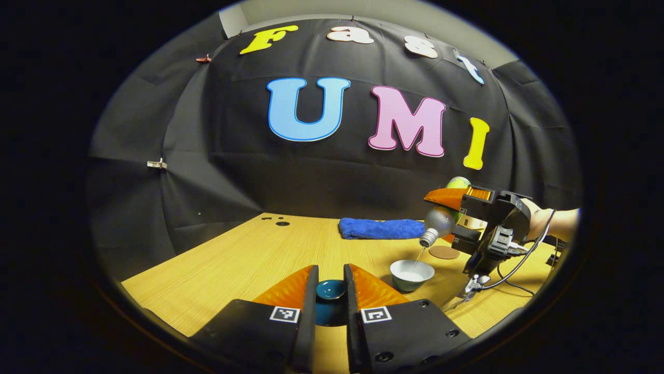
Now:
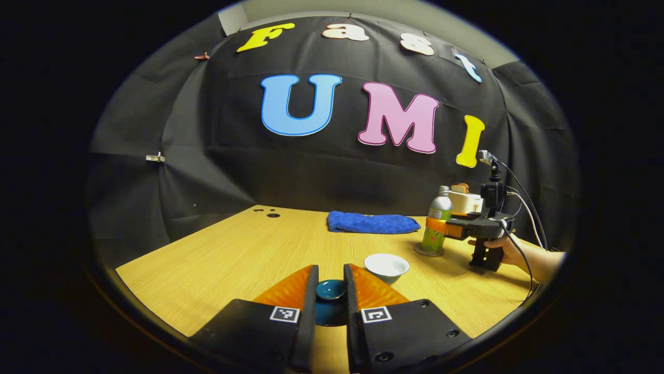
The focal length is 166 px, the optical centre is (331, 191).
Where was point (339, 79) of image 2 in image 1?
[347, 82]
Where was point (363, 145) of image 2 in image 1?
[374, 150]
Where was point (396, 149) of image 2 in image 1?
[406, 154]
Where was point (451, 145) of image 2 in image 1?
[458, 148]
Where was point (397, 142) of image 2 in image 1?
[407, 146]
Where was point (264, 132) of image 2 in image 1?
[272, 137]
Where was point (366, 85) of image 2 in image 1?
[375, 89]
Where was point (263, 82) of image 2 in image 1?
[270, 85]
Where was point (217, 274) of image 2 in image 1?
[232, 289]
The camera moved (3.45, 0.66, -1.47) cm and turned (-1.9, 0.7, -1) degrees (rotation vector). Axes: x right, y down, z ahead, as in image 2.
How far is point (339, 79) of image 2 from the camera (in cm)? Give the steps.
In image 1: (347, 82)
Lens distortion: too large to triangulate
Depth by eye ≈ 54.4 cm
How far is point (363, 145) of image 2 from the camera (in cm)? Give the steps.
In image 1: (374, 150)
Lens distortion: too large to triangulate
Depth by eye ≈ 62.9 cm
